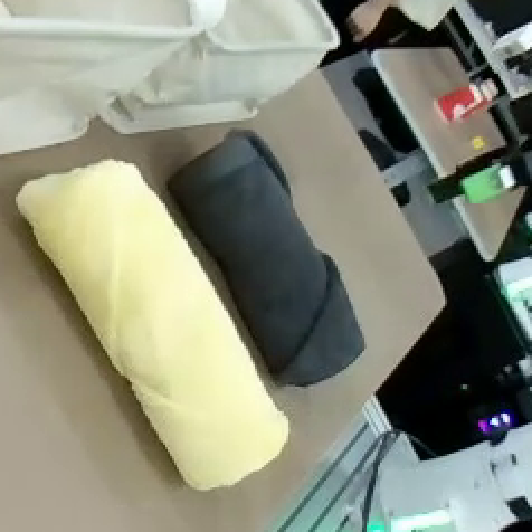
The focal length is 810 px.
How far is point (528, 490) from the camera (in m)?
0.907
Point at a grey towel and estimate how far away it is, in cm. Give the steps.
Pixel: (229, 193)
Edges: (210, 153), (333, 374)
Size in pixels = √((333 − 210)² + (374 − 153)²) = 253 px
Actual size ≈ 20.2 cm
Depth = focal length × actual size ÷ size in pixels = 810 × 20.2 ÷ 253 = 64.7 cm
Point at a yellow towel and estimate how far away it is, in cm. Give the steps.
Pixel: (135, 278)
Edges: (70, 173), (252, 470)
Size in pixels = √((252 − 70)² + (470 − 173)²) = 348 px
Actual size ≈ 21.1 cm
Depth = focal length × actual size ÷ size in pixels = 810 × 21.1 ÷ 348 = 49.1 cm
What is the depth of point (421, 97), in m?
1.988
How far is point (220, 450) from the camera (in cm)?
48.6
